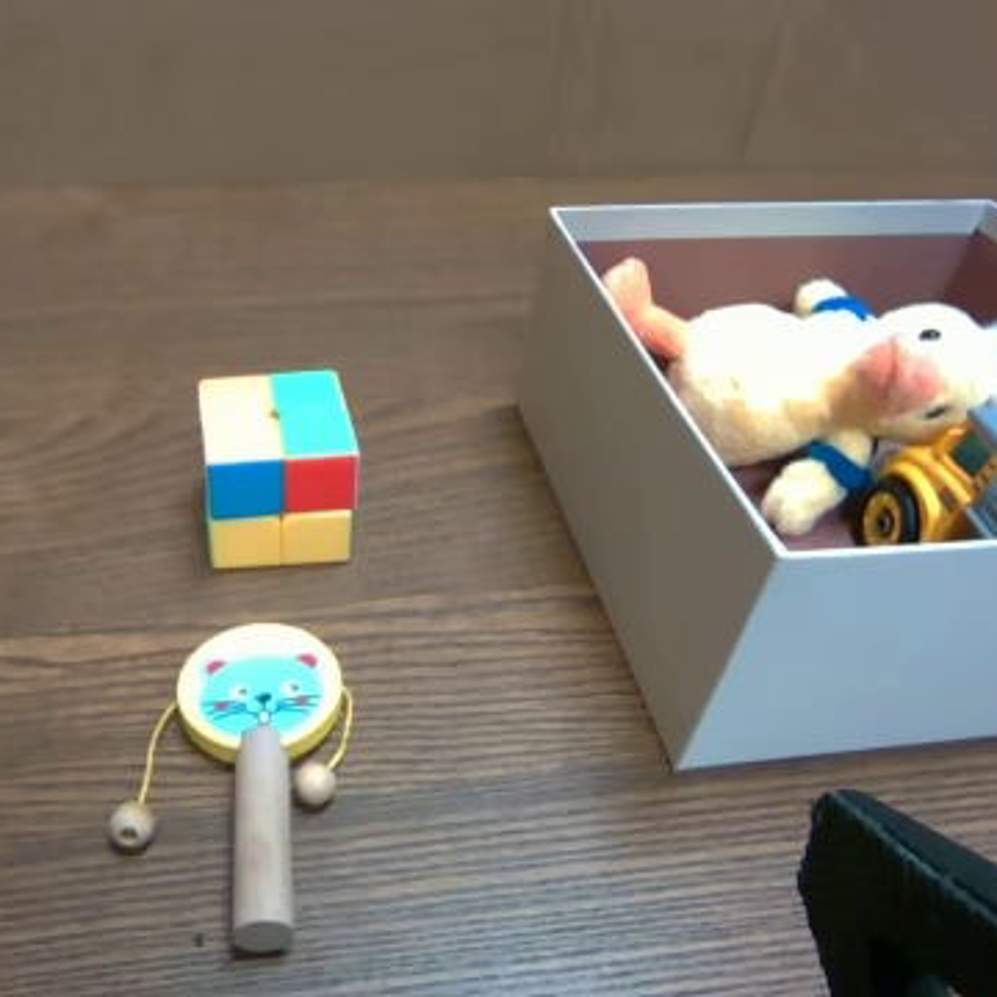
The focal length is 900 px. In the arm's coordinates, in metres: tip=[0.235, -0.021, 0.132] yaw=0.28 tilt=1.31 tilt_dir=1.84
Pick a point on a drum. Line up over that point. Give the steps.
Drum: at (261, 693)
Spot straight below the gripper: below the picture
Error right in the picture ≈ -0.024 m
Error up in the picture ≈ 0.115 m
Picture right, in the arm's axes = (cos(yaw), sin(yaw)) = (cos(0.28), sin(0.28)) = (0.961, 0.276)
Picture up, in the arm's axes = (-sin(yaw), cos(yaw)) = (-0.276, 0.961)
Move = error right · picture right + error up · picture up = -0.024 · (0.961, 0.276) + 0.115 · (-0.276, 0.961) = (-0.055, 0.104) m
New position = tip + move = (0.235, -0.021) + (-0.055, 0.104) = (0.180, 0.083) m
Length of the move = √((-0.055)² + 0.104²) = 0.118 m
Lined up before moving (within 0.02 m)? 0.118 ≥ 0.02, so no
